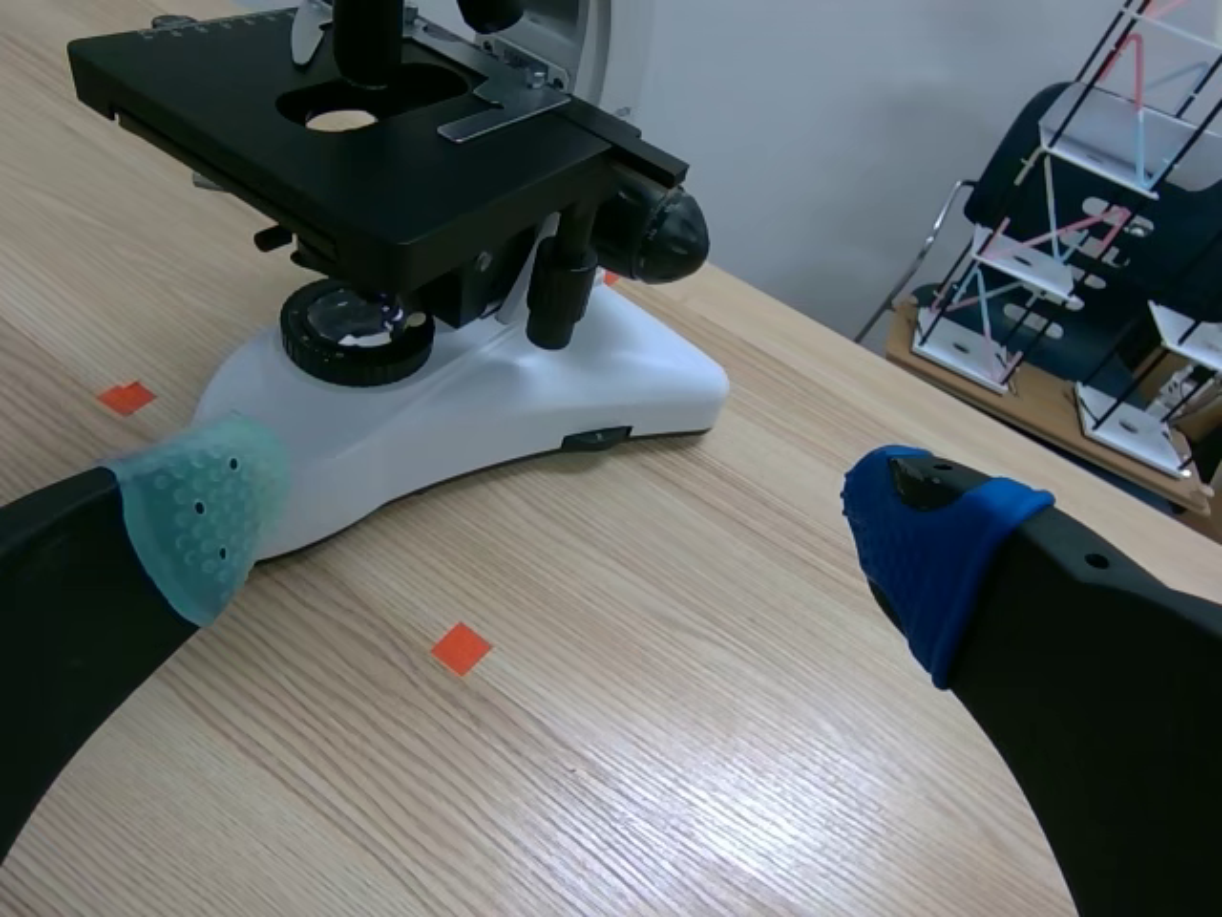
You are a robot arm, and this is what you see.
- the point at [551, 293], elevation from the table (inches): 4.5
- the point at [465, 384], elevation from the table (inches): 2.6
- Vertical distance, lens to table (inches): 12.1
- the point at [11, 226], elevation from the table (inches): 0.0
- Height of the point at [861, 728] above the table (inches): 0.0
